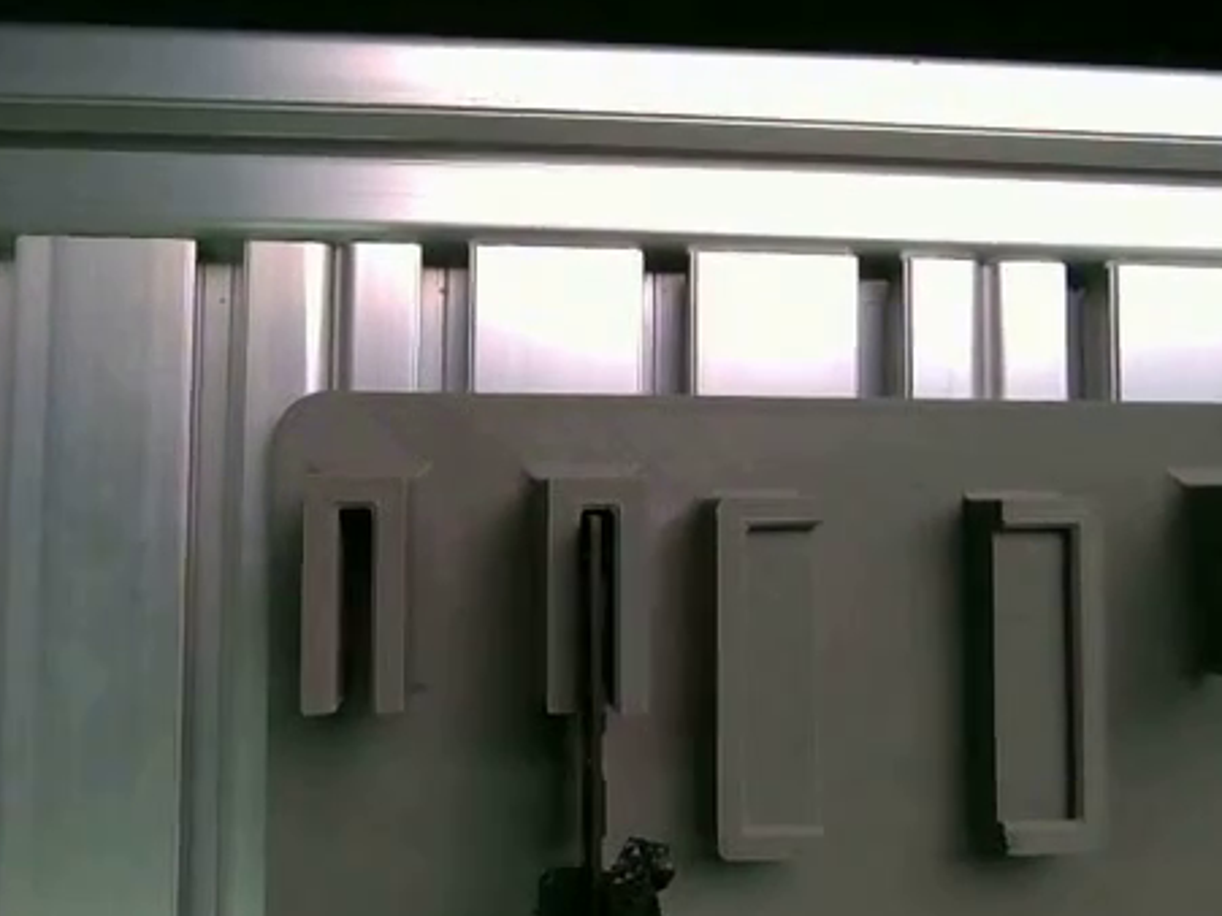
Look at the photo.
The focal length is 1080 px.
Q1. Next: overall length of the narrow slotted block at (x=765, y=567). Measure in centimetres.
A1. 5.8 centimeters

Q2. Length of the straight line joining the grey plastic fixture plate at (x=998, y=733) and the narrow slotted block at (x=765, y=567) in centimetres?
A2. 4.8 centimeters

